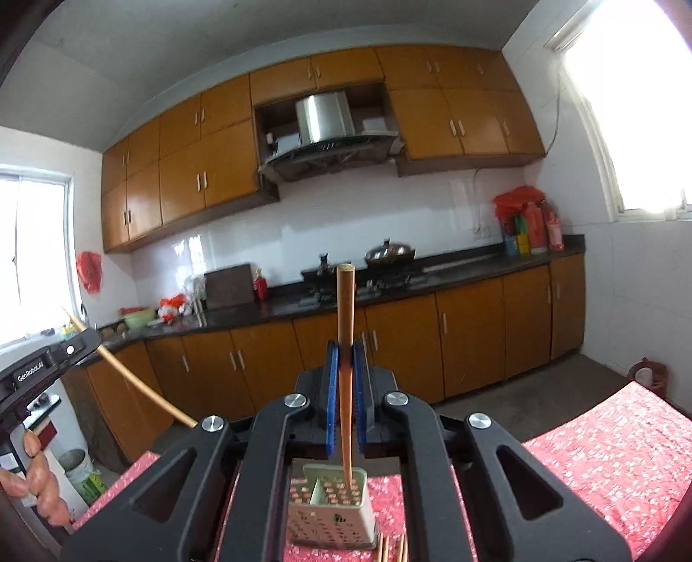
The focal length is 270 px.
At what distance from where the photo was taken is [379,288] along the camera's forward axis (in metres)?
1.420

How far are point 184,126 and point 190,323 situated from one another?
1.406 m

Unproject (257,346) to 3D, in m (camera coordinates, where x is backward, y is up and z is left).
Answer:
(-1.364, -0.357, 0.477)

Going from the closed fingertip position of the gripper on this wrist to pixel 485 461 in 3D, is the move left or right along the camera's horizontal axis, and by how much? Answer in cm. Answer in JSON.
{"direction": "right", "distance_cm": 3.4}

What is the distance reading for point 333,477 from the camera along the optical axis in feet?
0.849

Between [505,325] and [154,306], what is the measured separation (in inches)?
107.28

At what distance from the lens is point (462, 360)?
1.342 m

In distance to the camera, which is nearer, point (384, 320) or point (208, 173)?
point (384, 320)

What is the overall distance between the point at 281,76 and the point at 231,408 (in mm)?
2197

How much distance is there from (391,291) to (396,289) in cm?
3.3

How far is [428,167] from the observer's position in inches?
63.42

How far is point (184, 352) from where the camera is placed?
139.4cm

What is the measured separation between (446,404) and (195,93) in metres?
2.788

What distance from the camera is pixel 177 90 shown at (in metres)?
1.419

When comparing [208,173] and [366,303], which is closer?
[366,303]

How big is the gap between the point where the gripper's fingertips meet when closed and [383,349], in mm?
1275

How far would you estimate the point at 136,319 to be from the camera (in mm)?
1627

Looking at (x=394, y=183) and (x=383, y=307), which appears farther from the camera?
(x=394, y=183)

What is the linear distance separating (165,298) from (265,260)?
0.963 metres

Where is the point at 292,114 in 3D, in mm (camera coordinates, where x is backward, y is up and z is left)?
(-1643, 1208, 388)

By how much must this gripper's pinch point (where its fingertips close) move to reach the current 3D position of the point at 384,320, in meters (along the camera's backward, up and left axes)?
(-1.201, -0.165, -0.196)

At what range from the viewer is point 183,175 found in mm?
1474

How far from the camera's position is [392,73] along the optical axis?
4.433ft

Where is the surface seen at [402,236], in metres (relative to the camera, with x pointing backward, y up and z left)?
(-1.825, 0.313, -0.395)

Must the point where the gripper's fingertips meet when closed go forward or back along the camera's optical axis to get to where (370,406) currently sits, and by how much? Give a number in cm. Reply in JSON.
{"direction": "back", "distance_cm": 5.3}
